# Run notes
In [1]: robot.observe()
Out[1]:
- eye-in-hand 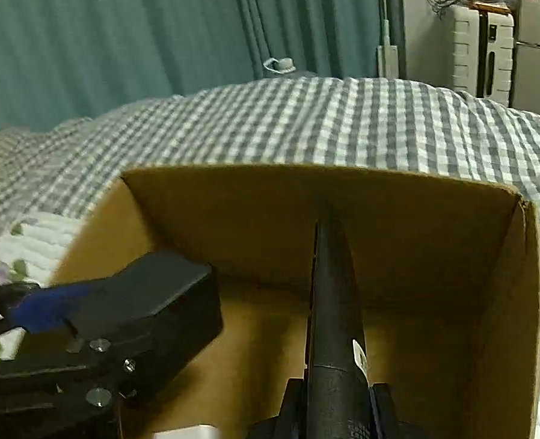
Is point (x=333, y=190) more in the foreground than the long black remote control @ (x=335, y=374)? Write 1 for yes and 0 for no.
0

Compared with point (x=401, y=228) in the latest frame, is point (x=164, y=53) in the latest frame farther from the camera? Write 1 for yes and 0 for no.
1

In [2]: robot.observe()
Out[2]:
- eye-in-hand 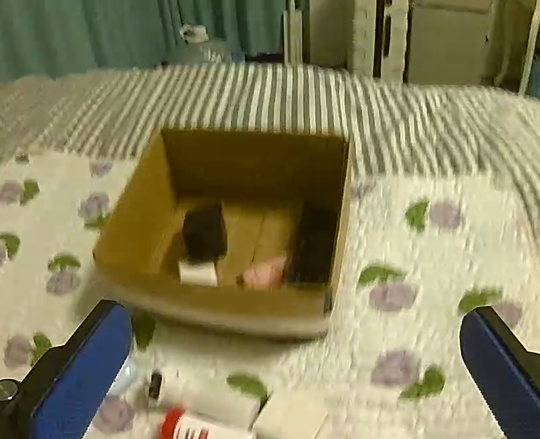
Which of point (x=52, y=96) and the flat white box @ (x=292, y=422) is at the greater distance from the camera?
point (x=52, y=96)

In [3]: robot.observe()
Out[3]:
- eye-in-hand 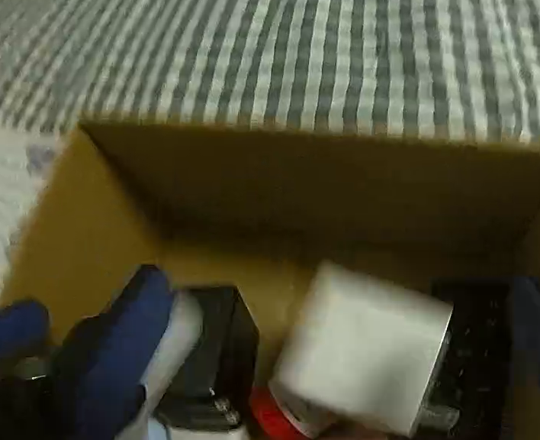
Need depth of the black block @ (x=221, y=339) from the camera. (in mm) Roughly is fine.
206 mm

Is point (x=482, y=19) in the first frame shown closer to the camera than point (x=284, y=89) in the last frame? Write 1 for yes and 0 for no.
0

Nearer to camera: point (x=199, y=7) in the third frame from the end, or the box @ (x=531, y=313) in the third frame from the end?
the box @ (x=531, y=313) in the third frame from the end

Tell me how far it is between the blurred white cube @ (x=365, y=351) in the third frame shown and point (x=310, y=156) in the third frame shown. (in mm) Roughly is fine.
79 mm

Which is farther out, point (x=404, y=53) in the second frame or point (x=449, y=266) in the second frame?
point (x=404, y=53) in the second frame

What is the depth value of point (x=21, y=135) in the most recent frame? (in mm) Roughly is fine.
367 mm

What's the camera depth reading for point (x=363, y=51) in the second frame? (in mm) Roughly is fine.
1796 mm

